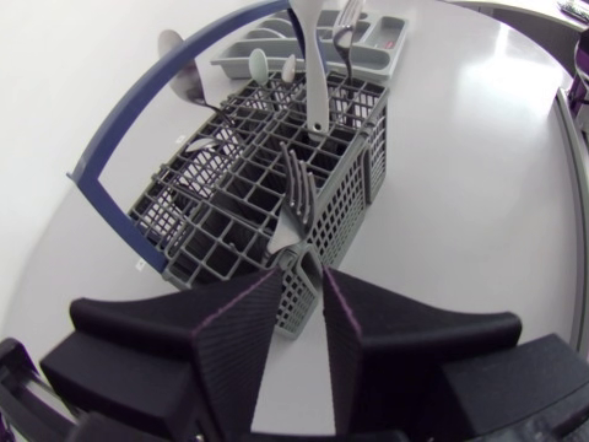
Along the camera's viewing axis, the spot at pixel (232, 408) is 2.4 inches out.
Between the spot at pixel (465, 16) and the spot at pixel (130, 216), the nearer to the camera turns out to be the spot at pixel (130, 216).
Seen from the camera, the spot at pixel (257, 335) lies at a depth of 3.2 inches.
The spot at pixel (131, 62) and the spot at pixel (323, 119) differ in depth, and the closer of them is the spot at pixel (323, 119).
In this image, the depth of the spot at pixel (535, 195) is roughly 9.5 inches.
The spot at pixel (323, 119) and the spot at pixel (257, 335) sit about 6.2 inches from each other.
